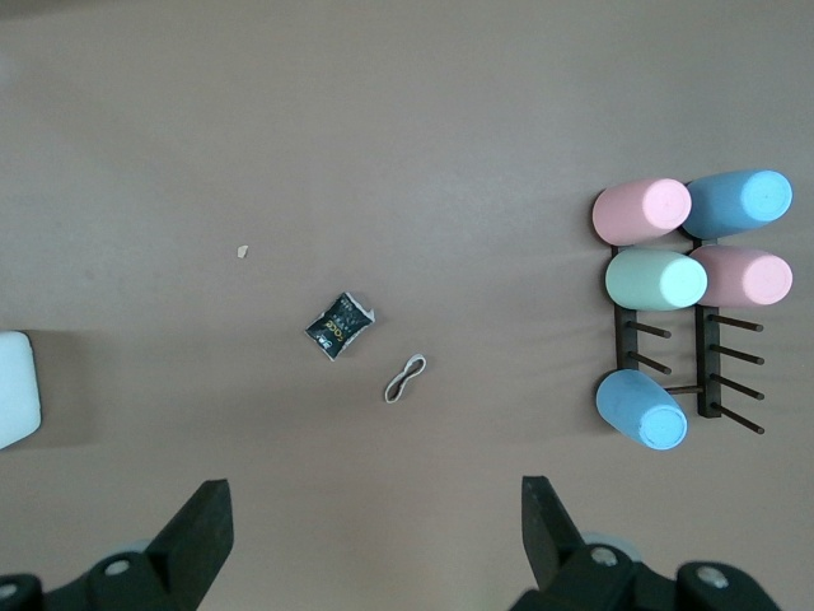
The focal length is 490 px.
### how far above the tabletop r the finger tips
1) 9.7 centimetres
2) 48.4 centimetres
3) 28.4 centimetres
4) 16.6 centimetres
2

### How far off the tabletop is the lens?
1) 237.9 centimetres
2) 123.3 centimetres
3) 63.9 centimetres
3

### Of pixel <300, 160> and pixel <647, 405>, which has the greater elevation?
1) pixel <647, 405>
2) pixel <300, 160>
1

